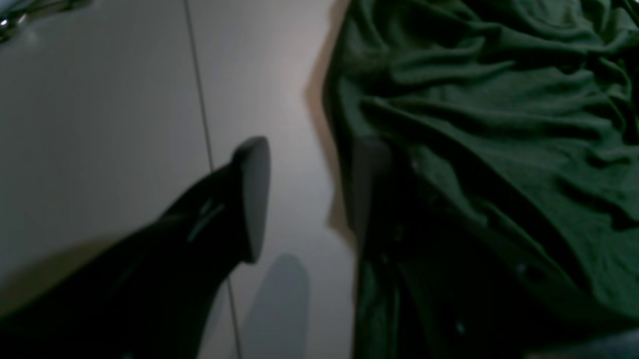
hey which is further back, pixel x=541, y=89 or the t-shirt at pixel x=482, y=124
pixel x=541, y=89

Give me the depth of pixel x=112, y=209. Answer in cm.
12 cm

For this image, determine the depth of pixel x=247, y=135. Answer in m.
0.15 m

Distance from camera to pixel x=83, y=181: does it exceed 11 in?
no

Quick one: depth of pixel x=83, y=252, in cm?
12 cm

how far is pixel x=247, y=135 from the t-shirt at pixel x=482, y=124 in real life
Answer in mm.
155 mm

